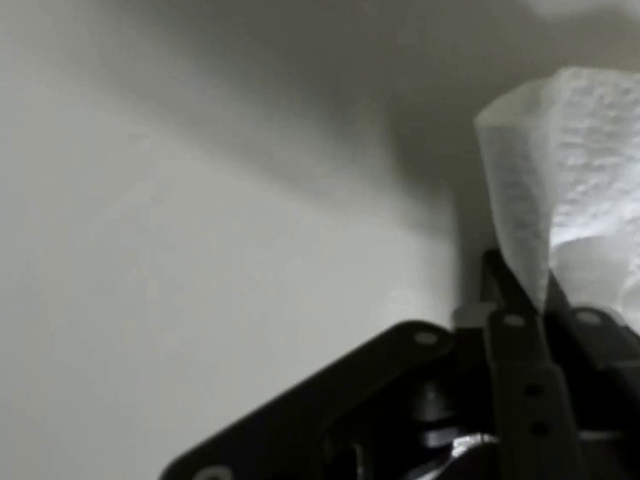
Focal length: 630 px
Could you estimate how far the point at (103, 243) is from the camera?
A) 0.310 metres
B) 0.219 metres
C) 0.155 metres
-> C)
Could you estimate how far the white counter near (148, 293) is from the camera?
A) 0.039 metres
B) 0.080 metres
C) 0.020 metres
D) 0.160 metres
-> D)
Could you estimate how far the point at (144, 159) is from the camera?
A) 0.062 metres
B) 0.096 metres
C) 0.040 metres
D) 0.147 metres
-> D)
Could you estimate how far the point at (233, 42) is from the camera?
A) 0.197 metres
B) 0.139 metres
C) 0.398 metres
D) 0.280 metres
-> B)
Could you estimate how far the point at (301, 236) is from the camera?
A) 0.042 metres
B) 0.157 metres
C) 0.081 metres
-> B)
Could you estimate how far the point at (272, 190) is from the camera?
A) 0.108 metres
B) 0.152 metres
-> B)
